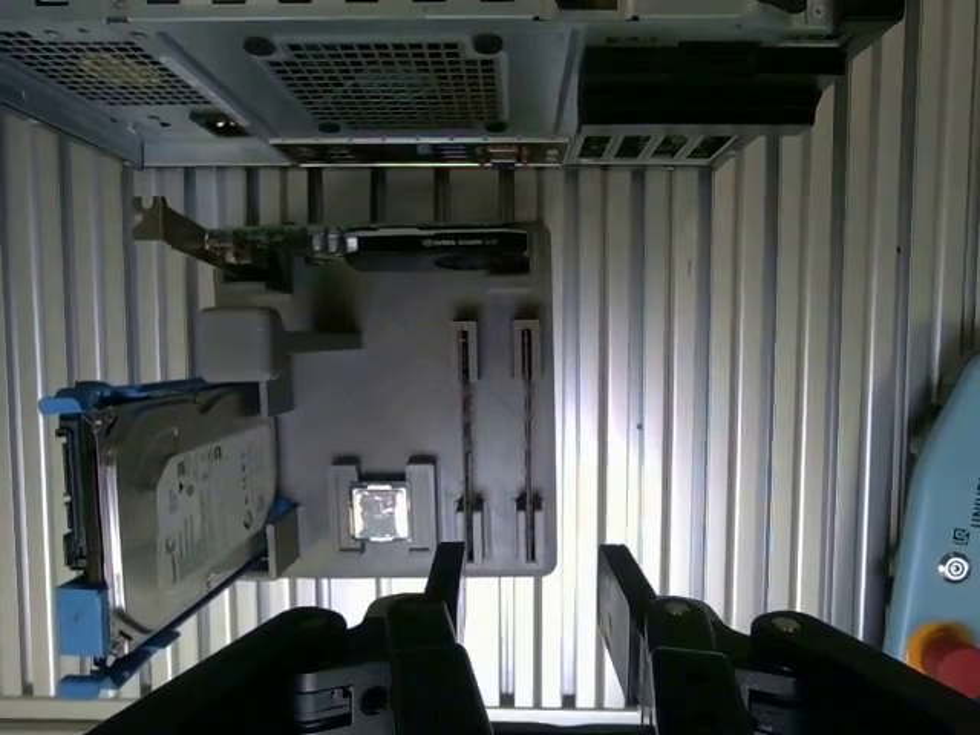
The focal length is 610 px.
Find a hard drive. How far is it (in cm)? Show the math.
Pixel: (169, 470)
Endpoints: (167, 393), (169, 624)
Size in pixels = sqrt((169 - 167)^2 + (624 - 393)^2) = 231 px
True size ≈ 10.1 cm
Depth = focal length * true size / size in pixels = 610 * 10.1 / 231 = 26.7 cm
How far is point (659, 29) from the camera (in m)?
0.198
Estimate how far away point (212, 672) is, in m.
0.088
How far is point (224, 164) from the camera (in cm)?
36.4
